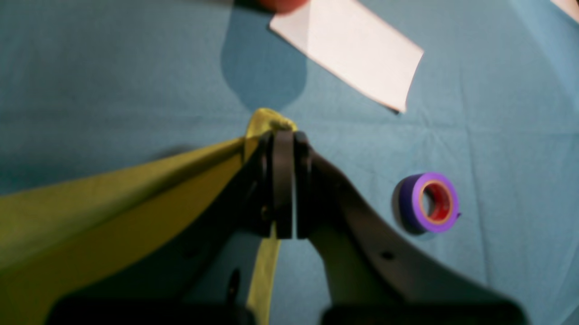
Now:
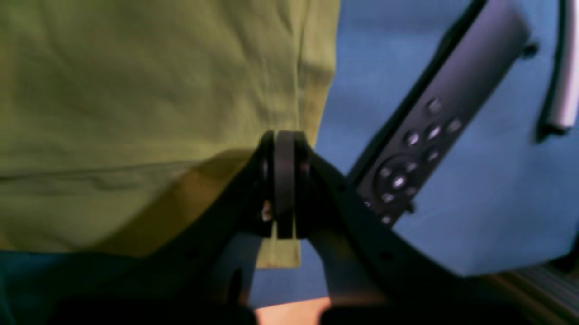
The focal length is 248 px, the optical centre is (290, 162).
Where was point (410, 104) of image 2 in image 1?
out of view
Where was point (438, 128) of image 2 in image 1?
out of view
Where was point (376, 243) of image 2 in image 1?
on the gripper
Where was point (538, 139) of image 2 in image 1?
out of view
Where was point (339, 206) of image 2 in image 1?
on the gripper
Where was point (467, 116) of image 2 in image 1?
out of view
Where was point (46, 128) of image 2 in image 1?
out of view
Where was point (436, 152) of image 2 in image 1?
out of view
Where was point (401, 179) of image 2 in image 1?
out of view
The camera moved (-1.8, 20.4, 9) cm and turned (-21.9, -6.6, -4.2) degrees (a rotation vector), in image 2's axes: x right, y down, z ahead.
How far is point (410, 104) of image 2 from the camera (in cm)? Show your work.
In image 1: out of view, so can't triangulate
Depth by eye ≈ 14.1 cm
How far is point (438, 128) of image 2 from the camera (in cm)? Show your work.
In image 1: out of view, so can't triangulate
Depth by eye ≈ 14.2 cm
